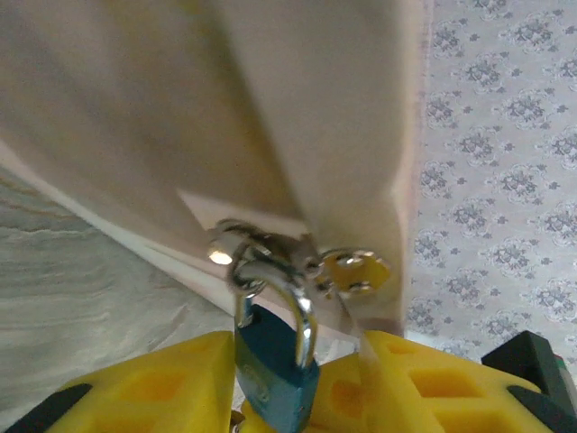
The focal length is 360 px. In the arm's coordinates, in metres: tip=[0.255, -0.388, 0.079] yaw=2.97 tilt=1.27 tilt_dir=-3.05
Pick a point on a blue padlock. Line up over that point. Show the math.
Blue padlock: at (275, 361)
Spot straight below the gripper: (116, 316)
Gap right in the picture: about -0.013 m (measured parallel to the ground, though from here the point appears right of the landing spot)
Gap up in the picture: about 0.005 m (measured parallel to the ground, though from here the point appears below the landing spot)
Picture right, in the arm's axes = (cos(yaw), sin(yaw)) = (cos(2.97), sin(2.97)) = (-0.985, 0.171)
Picture up, in the arm's axes = (-sin(yaw), cos(yaw)) = (-0.171, -0.985)
Move = gap right * picture right + gap up * picture up = -0.013 * (-0.985, 0.171) + 0.005 * (-0.171, -0.985) = (0.012, -0.007) m
New position = tip + move = (0.255, -0.388) + (0.012, -0.007) = (0.267, -0.395) m
Length of the move = sqrt(0.012^2 + (-0.007)^2) = 0.014 m
Lined up before moving (within 0.02 m)? 0.014 < 0.02, so yes
